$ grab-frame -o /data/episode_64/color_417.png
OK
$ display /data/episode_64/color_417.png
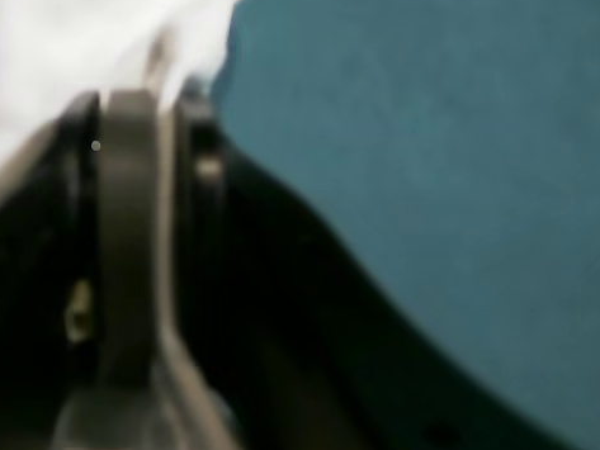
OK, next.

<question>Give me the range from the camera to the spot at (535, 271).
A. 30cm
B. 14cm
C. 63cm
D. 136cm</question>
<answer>B</answer>
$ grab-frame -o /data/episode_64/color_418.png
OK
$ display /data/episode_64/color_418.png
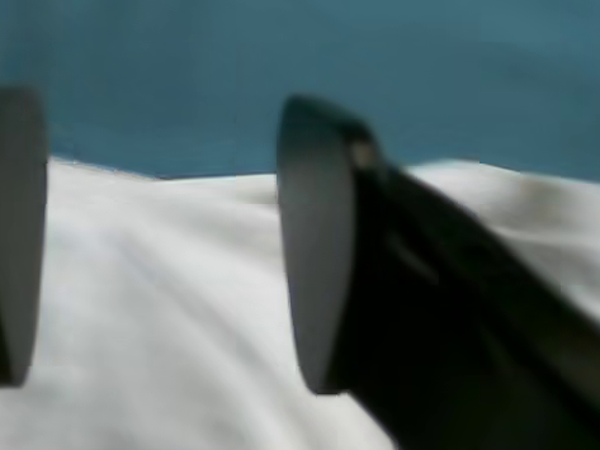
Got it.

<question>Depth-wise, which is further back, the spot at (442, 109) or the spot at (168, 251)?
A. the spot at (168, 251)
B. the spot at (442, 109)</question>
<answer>B</answer>
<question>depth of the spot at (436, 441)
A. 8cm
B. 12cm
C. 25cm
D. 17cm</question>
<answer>A</answer>
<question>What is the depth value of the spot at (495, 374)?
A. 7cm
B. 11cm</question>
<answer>A</answer>
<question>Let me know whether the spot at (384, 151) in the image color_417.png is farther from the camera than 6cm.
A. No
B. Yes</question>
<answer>B</answer>
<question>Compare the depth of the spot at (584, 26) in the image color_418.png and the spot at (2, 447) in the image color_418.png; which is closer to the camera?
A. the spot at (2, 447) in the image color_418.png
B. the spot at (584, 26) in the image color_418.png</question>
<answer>A</answer>
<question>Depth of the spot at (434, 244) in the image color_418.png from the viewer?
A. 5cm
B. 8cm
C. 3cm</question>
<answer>B</answer>
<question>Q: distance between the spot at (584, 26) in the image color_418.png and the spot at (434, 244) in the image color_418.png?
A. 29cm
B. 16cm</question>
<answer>A</answer>
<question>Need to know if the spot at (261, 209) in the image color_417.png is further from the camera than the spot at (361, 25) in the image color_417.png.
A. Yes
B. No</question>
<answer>B</answer>
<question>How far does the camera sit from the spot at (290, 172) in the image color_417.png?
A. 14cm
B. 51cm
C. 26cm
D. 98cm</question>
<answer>A</answer>
